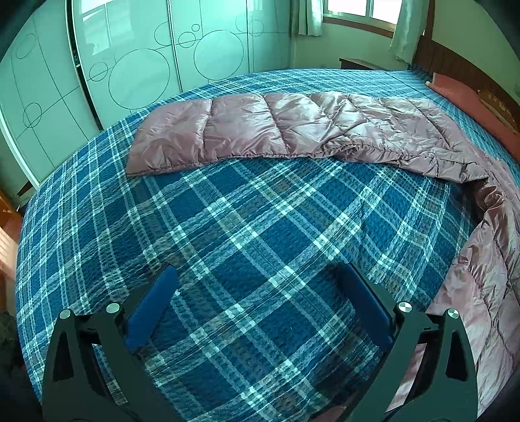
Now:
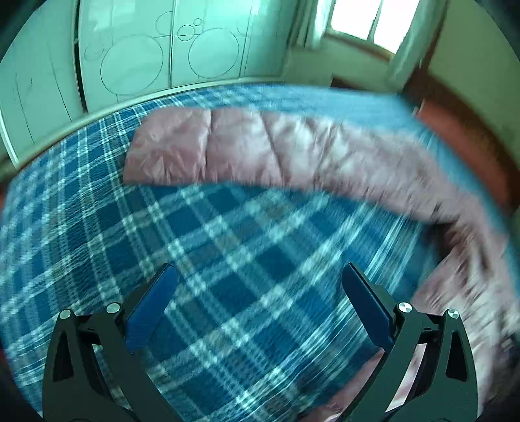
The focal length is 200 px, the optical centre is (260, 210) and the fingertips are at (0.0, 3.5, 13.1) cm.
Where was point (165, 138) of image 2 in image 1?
[165, 129]
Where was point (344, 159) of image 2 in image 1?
[354, 126]
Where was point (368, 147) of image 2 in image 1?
[381, 112]
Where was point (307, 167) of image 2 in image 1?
[314, 136]
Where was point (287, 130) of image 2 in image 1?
[291, 106]
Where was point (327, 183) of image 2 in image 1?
[338, 150]
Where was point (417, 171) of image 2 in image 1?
[438, 132]
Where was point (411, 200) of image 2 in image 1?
[435, 162]
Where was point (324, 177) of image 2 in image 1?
[333, 144]
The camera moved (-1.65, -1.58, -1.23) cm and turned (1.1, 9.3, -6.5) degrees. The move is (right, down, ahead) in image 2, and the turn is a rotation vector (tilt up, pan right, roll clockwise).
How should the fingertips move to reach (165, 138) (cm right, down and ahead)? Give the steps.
In image 1: (165, 129)
Lens distortion: large, but it has little effect on this depth
Without the rotation = (165, 129) rotated by (-1.1, -9.3, 6.5) degrees = (134, 113)
Disparity in x = 134 - 165 = -31 px
Pixels from centre = 134 - 260 = -126 px
Depth = (focal length · move right - pixels from centre · move ahead) / disparity = (200 · (-1.65) - (-126) · (-1.23)) / (-31) = (-330 - 154.98) / (-31) = -484.98 / (-31) = 15.6 cm
Right of the camera ≈ -8.5 cm
Down from the camera ≈ -6.5 cm
From the fingertips = (right, down, depth) - fingertips = (-8.5, -6.5, 15.6) - (0.0, 3.5, 13.1) = (-8.5, -10.0, 2.5) cm
Would the fingertips close on that exact spot? no
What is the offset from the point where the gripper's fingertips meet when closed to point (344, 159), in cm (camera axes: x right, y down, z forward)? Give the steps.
In image 1: (354, 126)
Lens distortion: too large to triangulate
Depth by eye ≈ 19.5 cm
Right of the camera ≈ 8.9 cm
Down from the camera ≈ -5.4 cm
From the fingertips = (right, down, depth) - fingertips = (8.9, -5.4, 19.5) - (0.0, 3.5, 13.1) = (8.9, -8.9, 6.4) cm
Would the fingertips close on that exact spot? no
